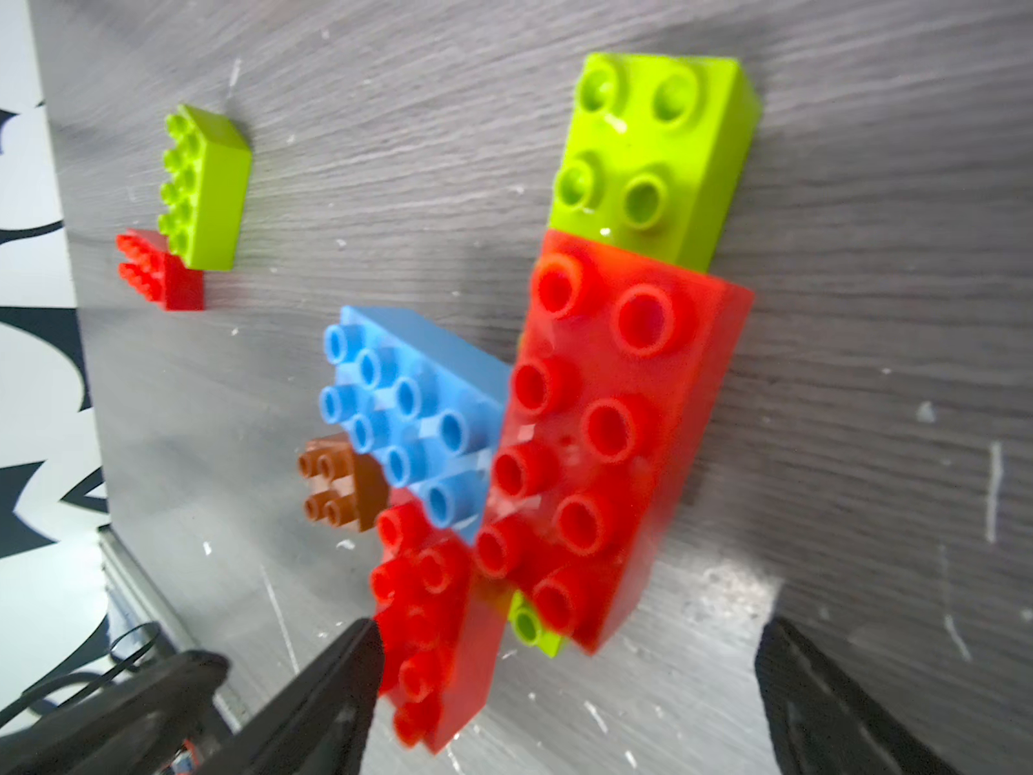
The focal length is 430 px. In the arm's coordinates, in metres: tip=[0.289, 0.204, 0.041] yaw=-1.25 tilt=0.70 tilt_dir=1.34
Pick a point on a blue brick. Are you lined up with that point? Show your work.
Blue brick: pixel (416, 396)
Spot straight below the gripper: (640, 580)
Gap right in the image ≈ -0.035 m
Gap up in the image ≈ 0.049 m
Image right, in the arm's axes = (cos(yaw), sin(yaw)) = (cos(-1.25), sin(-1.25)) = (0.315, -0.949)
Image up, in the arm's axes = (-sin(yaw), cos(yaw)) = (0.949, 0.315)
Move = gap right × image right + gap up × image up = -0.035 × (0.315, -0.949) + 0.049 × (0.949, 0.315) = (0.035, 0.049) m
New position = tip + move = (0.289, 0.204) + (0.035, 0.049) = (0.324, 0.253) m
Length of the move = √(0.035² + 0.049²) = 0.060 m
Lined up (within 0.02 m)? 0.060 ≥ 0.02, so no
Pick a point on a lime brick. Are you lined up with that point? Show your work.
Lime brick: pixel (666, 117)
Spot straight below the gripper: (640, 580)
Gap right in the image ≈ 0.016 m
Gap up in the image ≈ 0.098 m
Image right, in the arm's axes = (cos(yaw), sin(yaw)) = (cos(-1.25), sin(-1.25)) = (0.315, -0.949)
Image up, in the arm's axes = (-sin(yaw), cos(yaw)) = (0.949, 0.315)
Move = gap right × image right + gap up × image up = 0.016 × (0.315, -0.949) + 0.098 × (0.949, 0.315) = (0.098, 0.016) m
New position = tip + move = (0.289, 0.204) + (0.098, 0.016) = (0.387, 0.220) m
Length of the move = √(0.098² + 0.016²) = 0.099 m
Lined up (within 0.02 m)? 0.099 ≥ 0.02, so no
